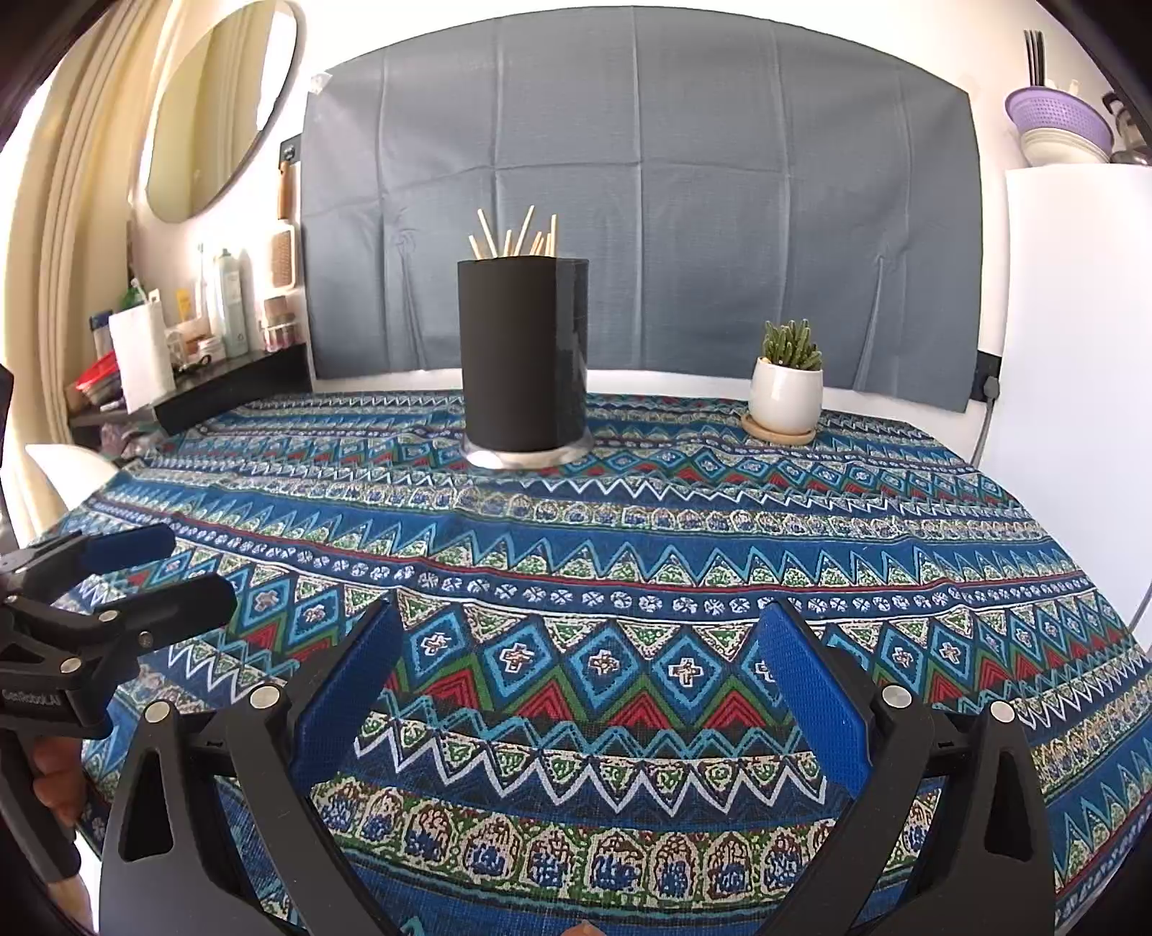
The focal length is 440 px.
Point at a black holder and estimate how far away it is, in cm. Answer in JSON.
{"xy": [522, 307], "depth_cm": 30.1}
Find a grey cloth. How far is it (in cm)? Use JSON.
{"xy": [738, 173], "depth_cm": 47.4}
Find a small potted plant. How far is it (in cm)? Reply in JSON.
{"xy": [785, 397], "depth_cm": 38.9}
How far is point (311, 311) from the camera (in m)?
0.657
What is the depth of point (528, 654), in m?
0.180
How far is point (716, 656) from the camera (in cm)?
17.5
